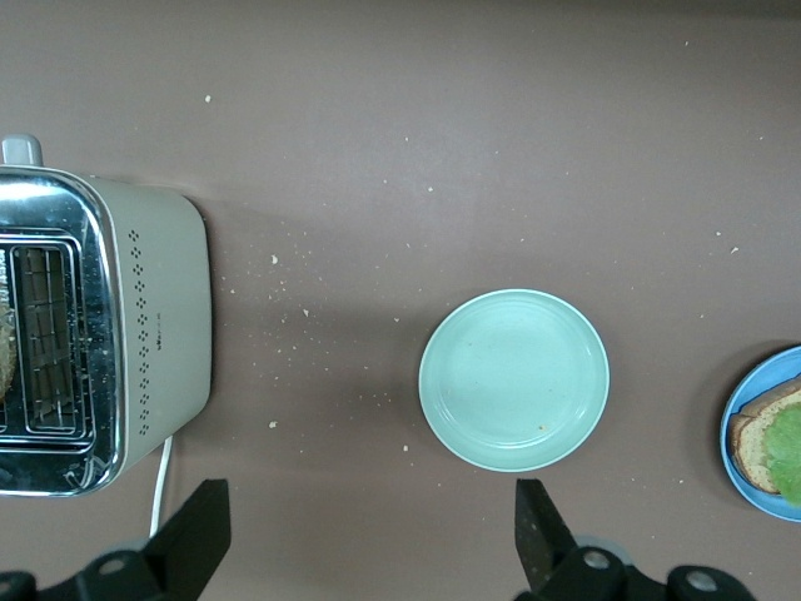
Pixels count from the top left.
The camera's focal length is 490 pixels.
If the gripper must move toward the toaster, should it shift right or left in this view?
left

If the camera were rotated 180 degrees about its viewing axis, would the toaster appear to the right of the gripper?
yes

